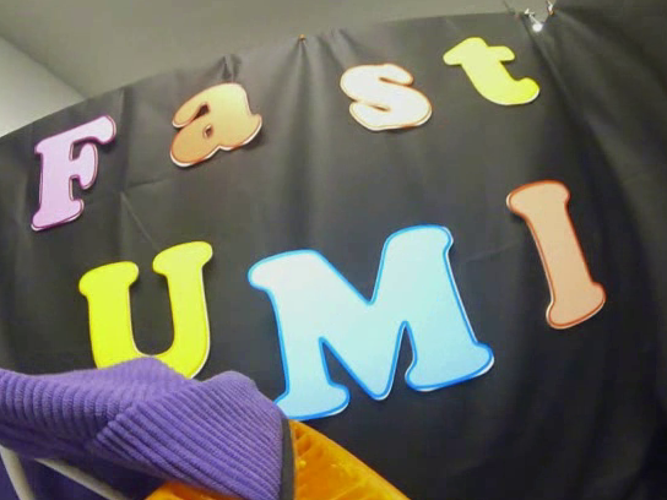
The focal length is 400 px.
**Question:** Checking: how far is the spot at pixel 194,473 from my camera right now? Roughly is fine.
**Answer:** roughly 9 cm

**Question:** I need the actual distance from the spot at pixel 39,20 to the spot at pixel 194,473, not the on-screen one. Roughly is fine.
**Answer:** roughly 274 cm

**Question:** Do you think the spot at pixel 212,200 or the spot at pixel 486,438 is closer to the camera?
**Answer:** the spot at pixel 486,438

